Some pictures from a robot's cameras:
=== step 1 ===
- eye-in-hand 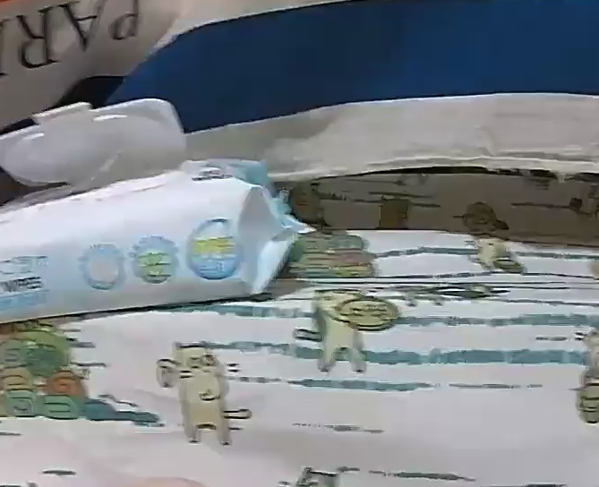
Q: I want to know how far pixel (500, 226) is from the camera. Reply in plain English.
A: Somewhere near 15.4 inches.
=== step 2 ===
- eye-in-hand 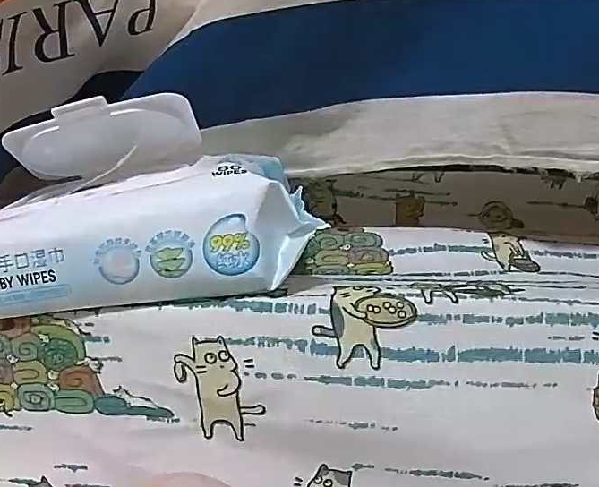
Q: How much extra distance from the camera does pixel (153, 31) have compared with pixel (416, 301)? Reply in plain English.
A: Close to 2.7 inches.
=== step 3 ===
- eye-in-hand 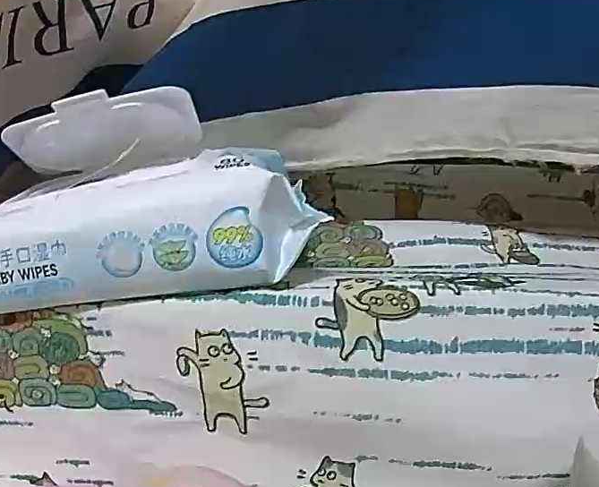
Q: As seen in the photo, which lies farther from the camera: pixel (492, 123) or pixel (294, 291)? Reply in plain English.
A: Pixel (492, 123) is farther.
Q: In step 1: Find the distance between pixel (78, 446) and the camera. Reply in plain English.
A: It's about 9.8 inches away.
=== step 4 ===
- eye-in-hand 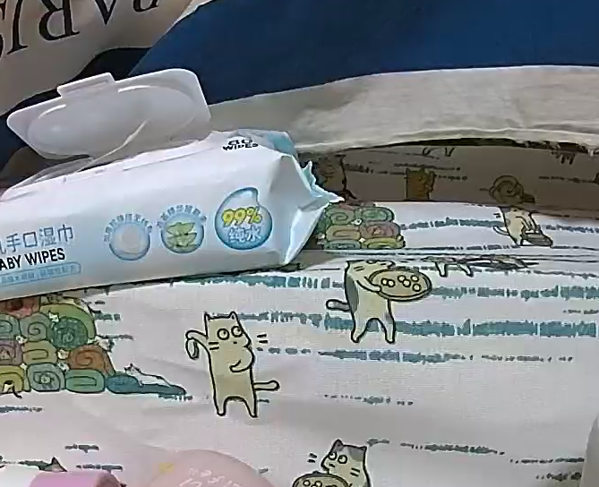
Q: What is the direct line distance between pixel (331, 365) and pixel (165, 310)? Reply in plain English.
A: Straight line: 3.1 inches.
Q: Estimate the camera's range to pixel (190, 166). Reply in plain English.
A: It's 9.2 inches away.
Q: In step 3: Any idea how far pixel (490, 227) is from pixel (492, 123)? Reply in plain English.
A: Around 3.0 inches.
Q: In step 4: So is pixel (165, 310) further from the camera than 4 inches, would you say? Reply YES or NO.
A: YES
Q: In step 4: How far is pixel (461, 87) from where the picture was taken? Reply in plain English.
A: Roughly 11.8 inches from the viewpoint.
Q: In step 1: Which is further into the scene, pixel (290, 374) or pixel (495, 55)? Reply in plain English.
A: Pixel (495, 55) is the more distant one.
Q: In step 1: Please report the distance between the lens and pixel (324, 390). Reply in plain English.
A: About 9.4 inches from the camera.
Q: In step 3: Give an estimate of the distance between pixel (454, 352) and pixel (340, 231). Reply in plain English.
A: They're about 5.0 inches apart.
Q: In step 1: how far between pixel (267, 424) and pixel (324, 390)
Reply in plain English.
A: That's roughly 1.2 inches.
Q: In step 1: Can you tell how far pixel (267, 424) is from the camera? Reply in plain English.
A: Looks like 9.5 inches.
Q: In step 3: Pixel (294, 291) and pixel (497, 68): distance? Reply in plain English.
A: Best guess: 6.8 inches.
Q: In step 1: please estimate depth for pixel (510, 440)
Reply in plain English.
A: About 9.3 inches from the camera.
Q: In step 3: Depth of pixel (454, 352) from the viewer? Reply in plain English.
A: Roughly 9.4 inches.
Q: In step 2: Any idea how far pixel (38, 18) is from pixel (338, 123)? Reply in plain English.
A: Approximately 7.2 inches.
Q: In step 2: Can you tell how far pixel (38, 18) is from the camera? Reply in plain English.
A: Estimated at 9.9 inches.
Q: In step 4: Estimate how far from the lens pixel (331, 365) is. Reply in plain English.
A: 9.4 inches or so.
